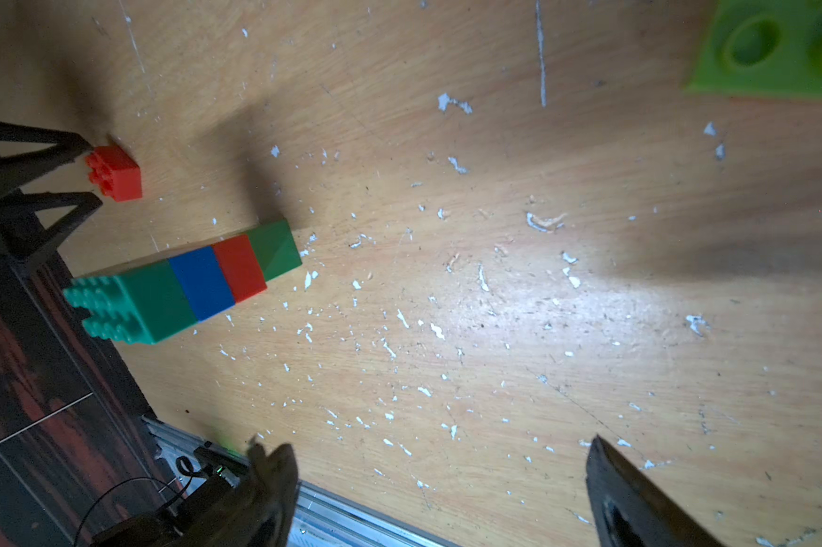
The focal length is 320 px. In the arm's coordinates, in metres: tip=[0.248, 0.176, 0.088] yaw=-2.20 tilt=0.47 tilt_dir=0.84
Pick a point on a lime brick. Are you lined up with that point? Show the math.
Lime brick: at (781, 48)
Going straight down, the gripper lands at: (509, 324)
Error right in the image ≈ 0.056 m
Error up in the image ≈ 0.099 m
Image right, in the arm's axes = (cos(yaw), sin(yaw)) = (cos(-2.20), sin(-2.20)) = (-0.589, -0.808)
Image up, in the arm's axes = (-sin(yaw), cos(yaw)) = (0.808, -0.589)
Move = error right × image right + error up × image up = 0.056 × (-0.589, -0.808) + 0.099 × (0.808, -0.589) = (0.047, -0.104) m
Target = tip + move = (0.248, 0.176) + (0.047, -0.104) = (0.295, 0.072) m
Length of the move = √(0.047² + (-0.104)²) = 0.114 m
Lined up (within 0.02 m)? 0.114 ≥ 0.02, so no
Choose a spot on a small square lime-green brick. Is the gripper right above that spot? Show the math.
Small square lime-green brick: at (274, 245)
Going straight down, the gripper lands at: (509, 324)
Error right in the image ≈ -0.147 m
Error up in the image ≈ 0.023 m
Image right, in the arm's axes = (cos(yaw), sin(yaw)) = (cos(-2.20), sin(-2.20)) = (-0.589, -0.808)
Image up, in the arm's axes = (-sin(yaw), cos(yaw)) = (0.808, -0.589)
Move = error right × image right + error up × image up = -0.147 × (-0.589, -0.808) + 0.023 × (0.808, -0.589) = (0.105, 0.105) m
Target = tip + move = (0.248, 0.176) + (0.105, 0.105) = (0.353, 0.281) m
Length of the move = √(0.105² + 0.105²) = 0.148 m
Lined up (within 0.02 m)? 0.148 ≥ 0.02, so no
